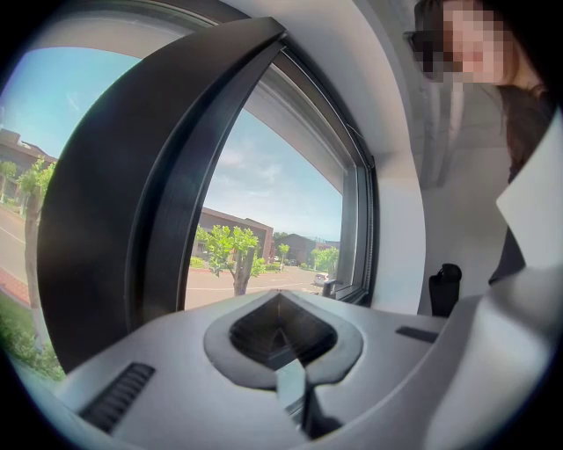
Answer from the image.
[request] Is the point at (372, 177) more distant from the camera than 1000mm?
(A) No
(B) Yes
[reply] (A)
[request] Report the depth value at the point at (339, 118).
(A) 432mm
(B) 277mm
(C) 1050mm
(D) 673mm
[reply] (A)
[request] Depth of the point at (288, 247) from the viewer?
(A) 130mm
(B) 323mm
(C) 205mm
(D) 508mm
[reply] (D)
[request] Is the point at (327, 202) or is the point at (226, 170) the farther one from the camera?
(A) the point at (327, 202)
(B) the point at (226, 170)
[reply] (A)
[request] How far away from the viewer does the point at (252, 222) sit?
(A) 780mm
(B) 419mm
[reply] (B)
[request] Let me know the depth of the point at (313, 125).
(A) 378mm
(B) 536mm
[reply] (B)
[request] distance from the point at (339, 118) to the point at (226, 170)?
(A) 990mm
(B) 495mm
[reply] (B)
